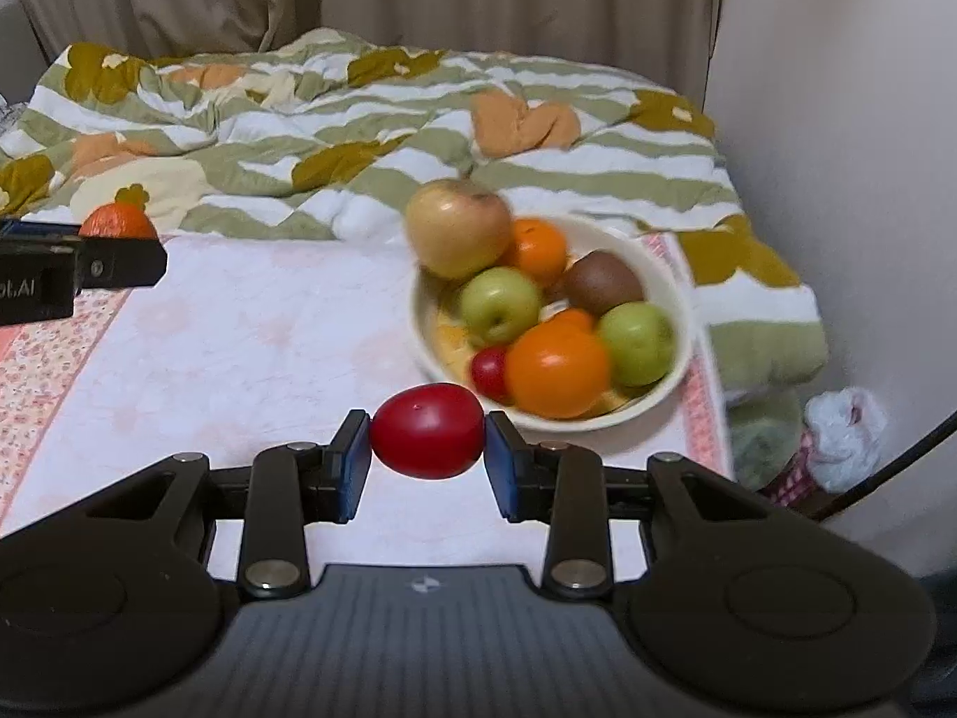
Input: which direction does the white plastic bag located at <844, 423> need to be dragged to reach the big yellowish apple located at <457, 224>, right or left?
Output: Left.
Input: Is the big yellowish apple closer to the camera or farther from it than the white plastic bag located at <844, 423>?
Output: Closer.
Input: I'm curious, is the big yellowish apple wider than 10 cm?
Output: No.
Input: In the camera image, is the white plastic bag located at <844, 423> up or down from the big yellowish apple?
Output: Down.
